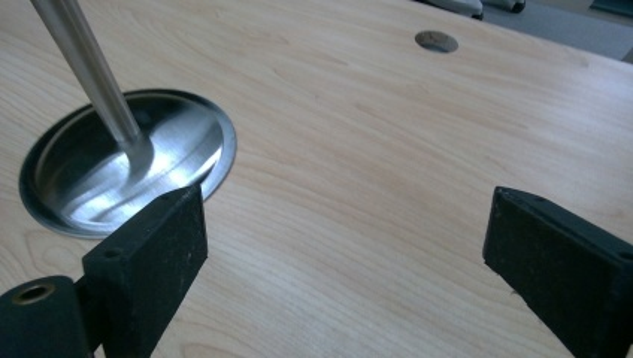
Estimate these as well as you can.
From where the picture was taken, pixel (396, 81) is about 0.318m away.
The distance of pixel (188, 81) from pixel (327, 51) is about 0.145m.
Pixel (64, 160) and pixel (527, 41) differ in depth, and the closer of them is pixel (64, 160).
